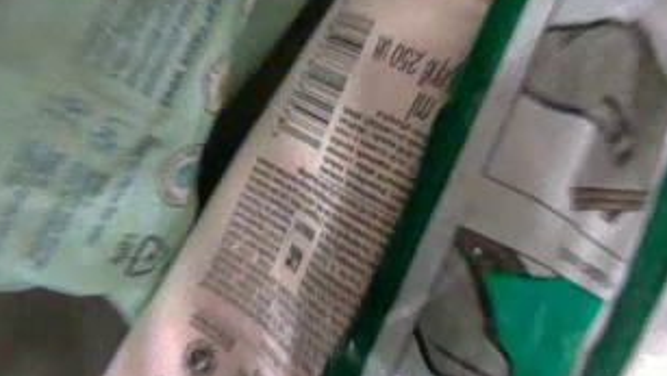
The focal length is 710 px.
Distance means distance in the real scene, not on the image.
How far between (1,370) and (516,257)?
0.379 ft

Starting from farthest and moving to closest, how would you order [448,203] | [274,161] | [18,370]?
[18,370] > [274,161] > [448,203]

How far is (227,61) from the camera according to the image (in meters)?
0.139

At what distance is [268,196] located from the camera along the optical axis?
0.448 feet

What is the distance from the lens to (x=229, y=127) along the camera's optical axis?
162 millimetres

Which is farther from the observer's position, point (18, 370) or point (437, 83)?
point (18, 370)

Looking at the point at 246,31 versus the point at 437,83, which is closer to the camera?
the point at 437,83

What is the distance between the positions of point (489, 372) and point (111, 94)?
8.2 cm

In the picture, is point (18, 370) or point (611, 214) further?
point (18, 370)

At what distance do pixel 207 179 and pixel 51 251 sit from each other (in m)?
0.032

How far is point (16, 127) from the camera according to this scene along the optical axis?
13.0cm

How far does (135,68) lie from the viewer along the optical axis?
13.4 centimetres

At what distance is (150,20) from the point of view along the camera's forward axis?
5.27 inches

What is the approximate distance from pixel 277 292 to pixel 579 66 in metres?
0.067

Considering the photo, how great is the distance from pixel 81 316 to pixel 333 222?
70 mm

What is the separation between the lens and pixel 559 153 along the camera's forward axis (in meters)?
0.117

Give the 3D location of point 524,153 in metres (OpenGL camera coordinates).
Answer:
(0.032, 0.006, -0.115)

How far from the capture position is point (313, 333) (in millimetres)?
123

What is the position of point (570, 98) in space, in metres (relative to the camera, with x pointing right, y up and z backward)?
(0.040, 0.015, -0.116)

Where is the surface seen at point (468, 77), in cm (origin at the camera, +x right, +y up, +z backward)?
(2.2, 1.8, -11.6)

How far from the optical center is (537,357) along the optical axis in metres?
0.119

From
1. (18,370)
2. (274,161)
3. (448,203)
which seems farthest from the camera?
(18,370)

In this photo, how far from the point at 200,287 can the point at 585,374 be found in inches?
3.17
